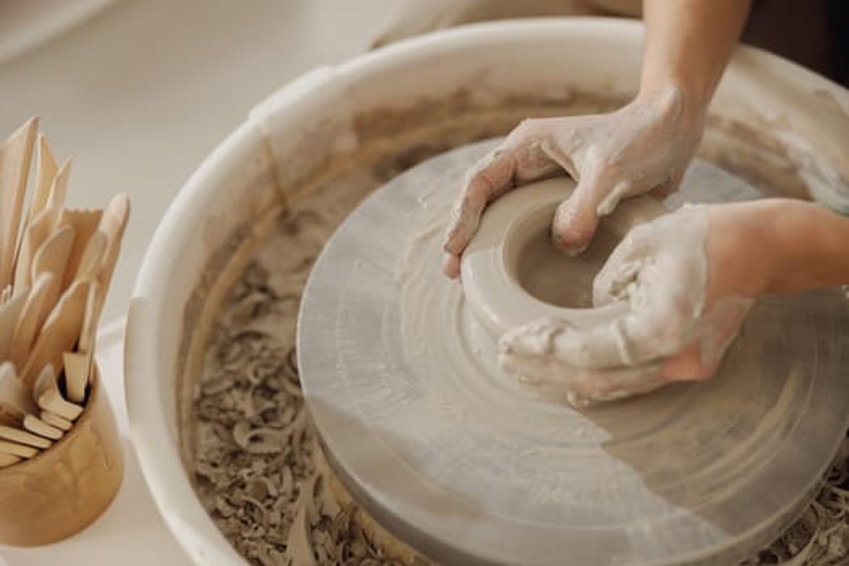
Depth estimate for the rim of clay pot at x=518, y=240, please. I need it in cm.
I'd estimate 85.1 centimeters.
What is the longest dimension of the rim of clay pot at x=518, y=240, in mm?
Probably 115 millimeters.
